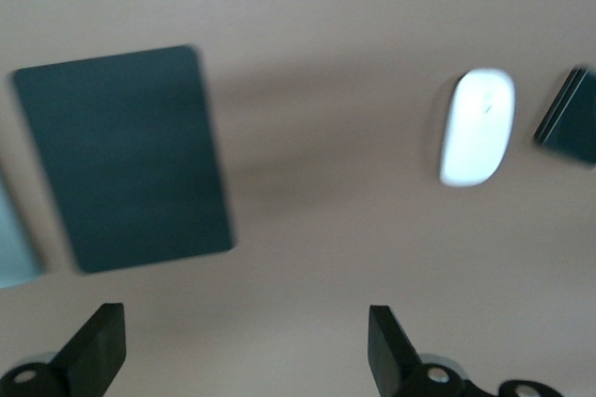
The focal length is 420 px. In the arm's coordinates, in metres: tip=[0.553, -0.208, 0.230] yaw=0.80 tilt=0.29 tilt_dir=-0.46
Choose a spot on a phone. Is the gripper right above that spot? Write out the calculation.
Phone: at (578, 117)
Where the gripper would land: (238, 135)
Error right in the image ≈ 0.338 m
Error up in the image ≈ 0.005 m
Image right, in the arm's axes = (cos(yaw), sin(yaw)) = (cos(0.80), sin(0.80)) = (0.697, 0.717)
Image up, in the arm's axes = (-sin(yaw), cos(yaw)) = (-0.717, 0.697)
Move = error right × image right + error up × image up = 0.338 × (0.697, 0.717) + 0.005 × (-0.717, 0.697) = (0.232, 0.246) m
Target = tip + move = (0.553, -0.208) + (0.232, 0.246) = (0.785, 0.038) m
Length of the move = √(0.232² + 0.246²) = 0.338 m
Lined up (within 0.02 m)? 0.338 ≥ 0.02, so no
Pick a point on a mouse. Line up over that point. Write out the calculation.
Mouse: at (477, 128)
Where the gripper would land: (238, 135)
Error right in the image ≈ 0.228 m
Error up in the image ≈ 0.001 m
Image right, in the arm's axes = (cos(yaw), sin(yaw)) = (cos(0.80), sin(0.80)) = (0.697, 0.717)
Image up, in the arm's axes = (-sin(yaw), cos(yaw)) = (-0.717, 0.697)
Move = error right × image right + error up × image up = 0.228 × (0.697, 0.717) + 0.001 × (-0.717, 0.697) = (0.158, 0.164) m
Target = tip + move = (0.553, -0.208) + (0.158, 0.164) = (0.711, -0.044) m
Length of the move = √(0.158² + 0.164²) = 0.228 m
Lined up to begin with (within 0.02 m)? 0.228 ≥ 0.02, so no
